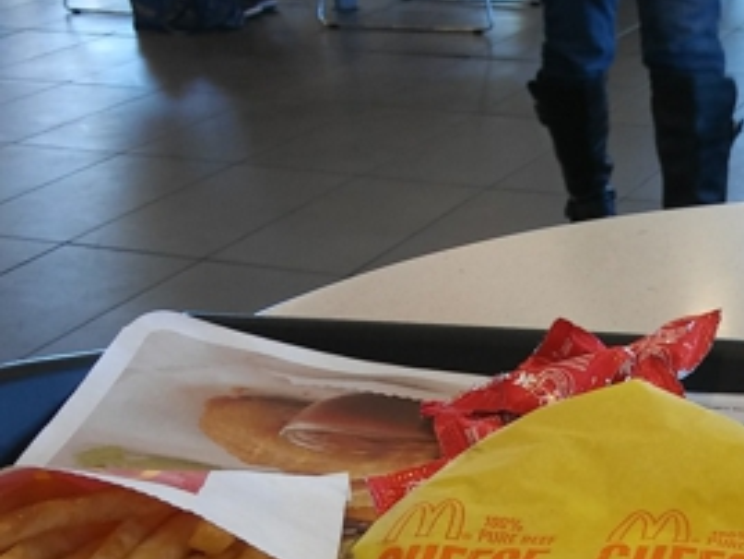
1. Quick one: depth of the black boot seen at (579, 142) (meters)?
about 4.36 m
2. Quick one: depth of the point at (324, 419) (meters)?
about 1.89 m
3. Quick one: depth of the point at (81, 289) (meters)?
about 4.99 m
4. Quick one: depth of the point at (225, 529) (meters)?
about 1.58 m
5. Quick one: depth of the point at (490, 541) (meters)?
about 1.50 m
6. How far is the black boot seen at (579, 142) from the point at (490, 541) (meters)?
about 2.96 m
